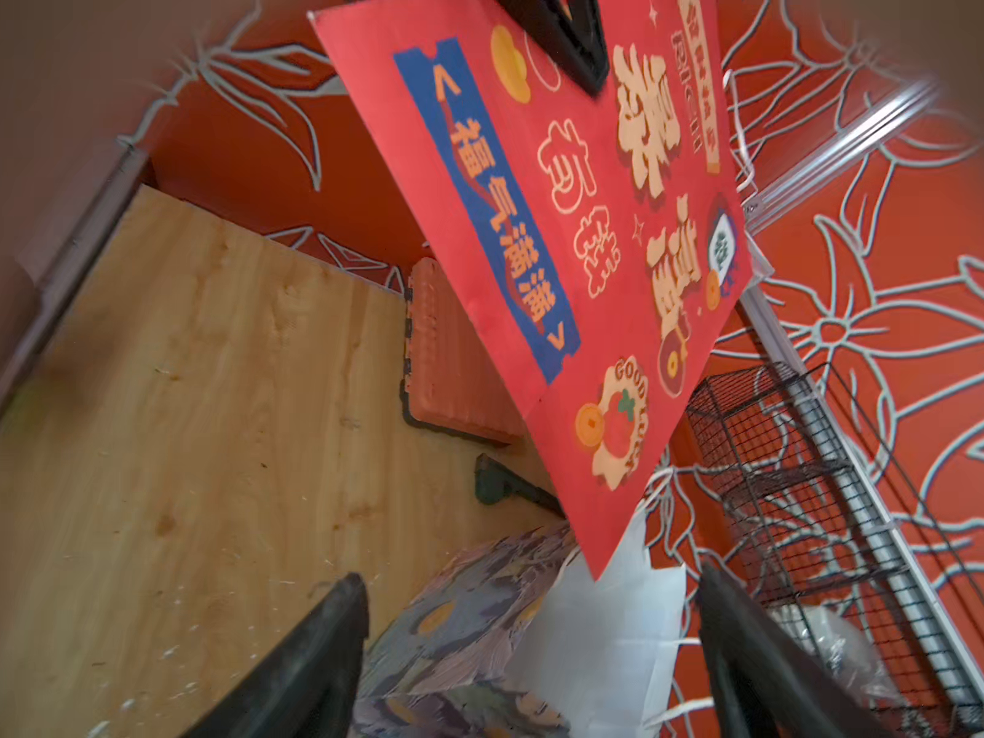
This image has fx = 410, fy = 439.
For a student exercise: find the displacement, in the gripper frame, from the fingertips to the red paper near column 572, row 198.
14 millimeters right, 67 millimeters up and 117 millimeters forward.

